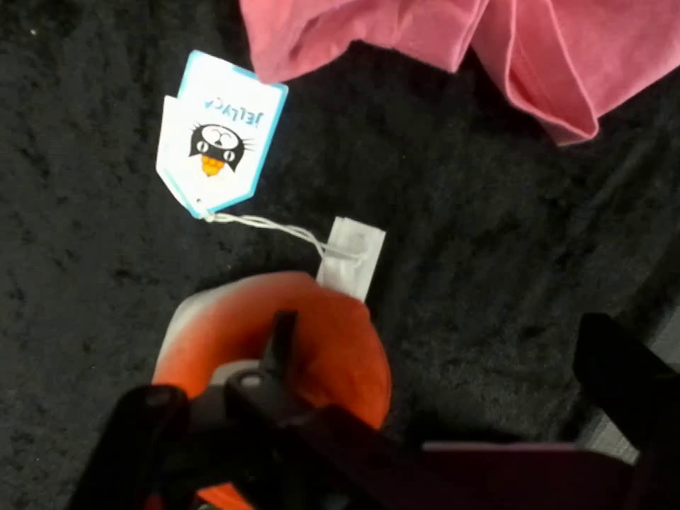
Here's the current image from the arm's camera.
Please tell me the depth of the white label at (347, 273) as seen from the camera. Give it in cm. About 21.2 centimeters from the camera.
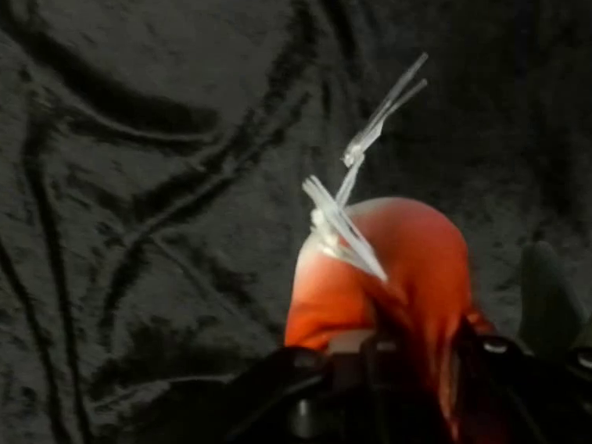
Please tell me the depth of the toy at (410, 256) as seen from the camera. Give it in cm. About 14.1 centimeters from the camera.
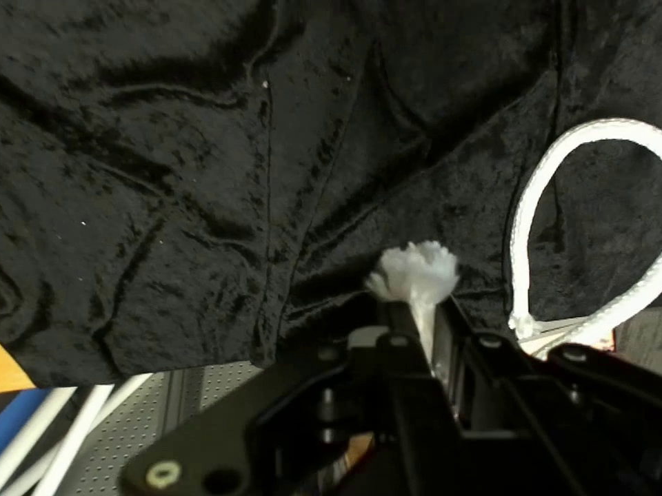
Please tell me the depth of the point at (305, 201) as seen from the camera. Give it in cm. About 39.9 centimeters from the camera.
